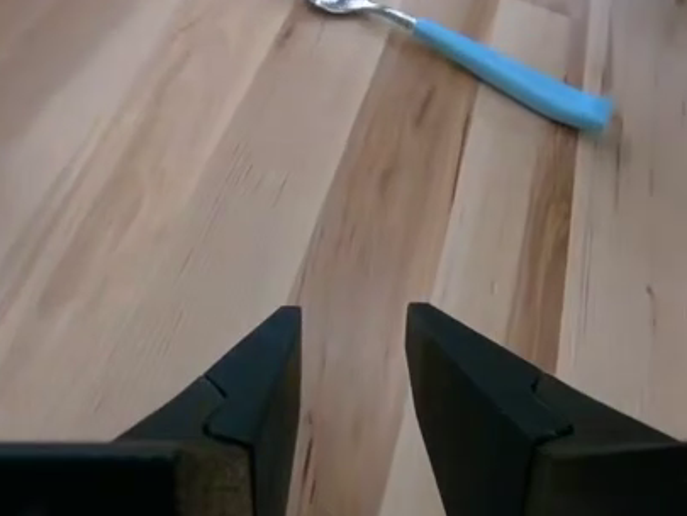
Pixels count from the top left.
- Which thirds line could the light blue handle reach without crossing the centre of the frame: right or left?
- right
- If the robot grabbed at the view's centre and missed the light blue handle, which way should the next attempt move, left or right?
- right
